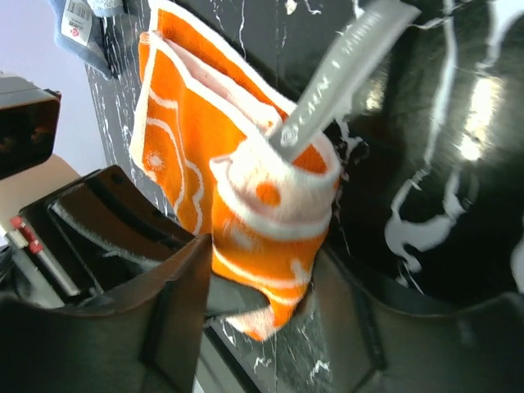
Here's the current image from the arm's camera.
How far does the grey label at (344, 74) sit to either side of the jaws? right 0.026 meters
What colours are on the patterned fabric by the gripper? Orange and white.
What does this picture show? A gripper is at a bunched-up patterned cloth with a printed tag, lying on a glossy dark surface with pale veins, with another piece of fabric near the corner.
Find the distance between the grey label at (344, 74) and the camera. 0.099 meters
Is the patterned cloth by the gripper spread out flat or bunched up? It is bunched up and folded.
